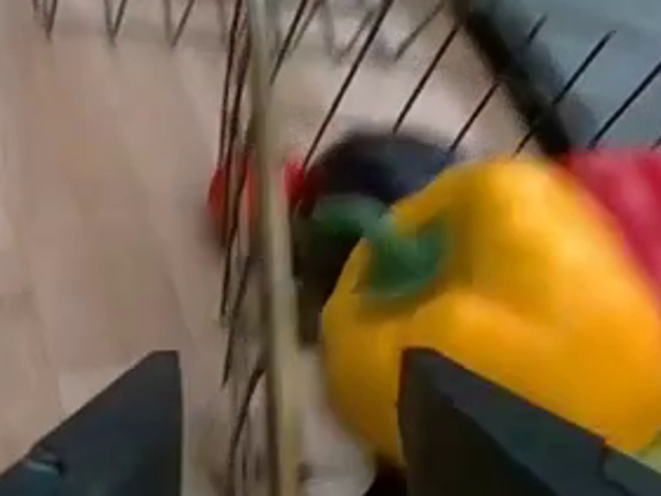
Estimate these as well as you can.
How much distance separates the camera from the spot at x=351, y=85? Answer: That's 34.5 cm.
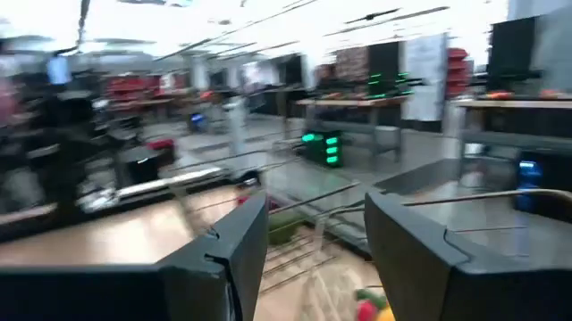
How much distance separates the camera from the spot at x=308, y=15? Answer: That's 354.3 cm.
